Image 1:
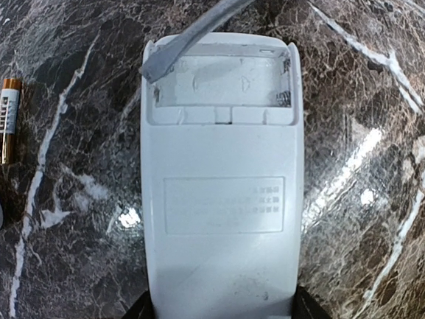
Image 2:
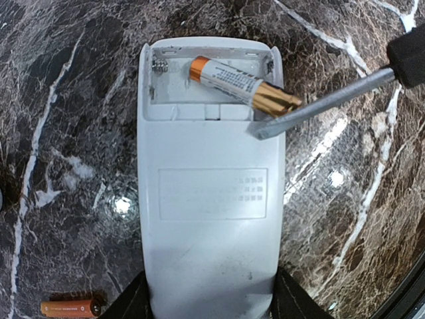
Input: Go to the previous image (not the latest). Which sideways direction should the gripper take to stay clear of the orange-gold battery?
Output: right
